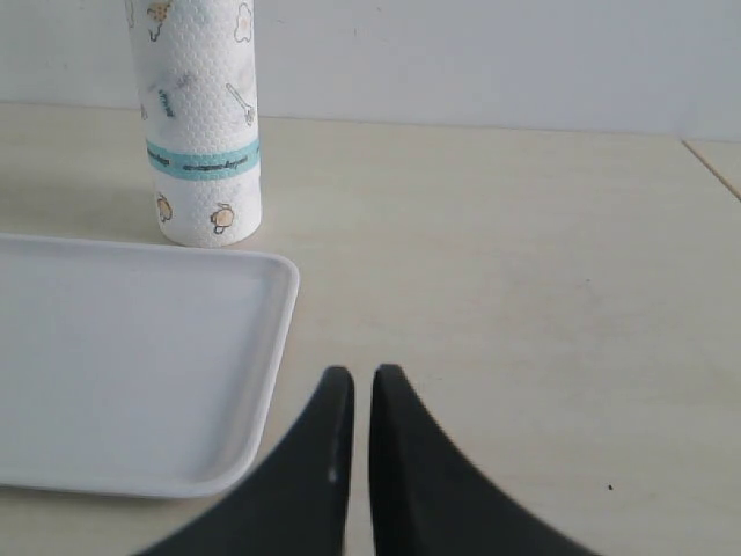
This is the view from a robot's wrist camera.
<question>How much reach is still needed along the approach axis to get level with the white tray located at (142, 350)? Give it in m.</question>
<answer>~0.212 m</answer>
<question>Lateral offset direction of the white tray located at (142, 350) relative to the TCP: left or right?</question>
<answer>left</answer>
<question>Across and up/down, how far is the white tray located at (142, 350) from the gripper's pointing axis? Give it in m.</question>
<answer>0.137 m left / 0.108 m down</answer>
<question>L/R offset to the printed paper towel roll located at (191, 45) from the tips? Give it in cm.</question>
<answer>10.8 cm left</answer>
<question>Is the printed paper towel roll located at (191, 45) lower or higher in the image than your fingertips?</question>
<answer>higher</answer>
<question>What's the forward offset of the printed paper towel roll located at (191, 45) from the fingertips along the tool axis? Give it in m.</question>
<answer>~0.286 m</answer>
